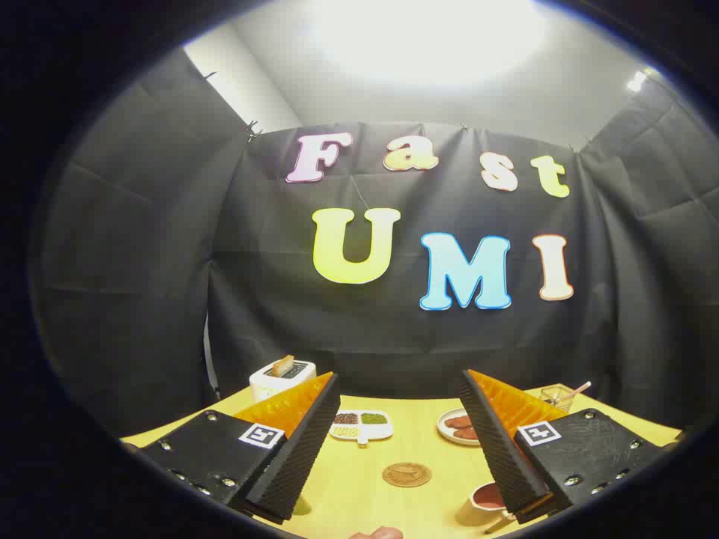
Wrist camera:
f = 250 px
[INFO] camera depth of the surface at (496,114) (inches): 50.4
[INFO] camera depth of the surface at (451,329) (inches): 30.3
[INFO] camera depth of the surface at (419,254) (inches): 32.9
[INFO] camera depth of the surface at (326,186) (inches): 36.9
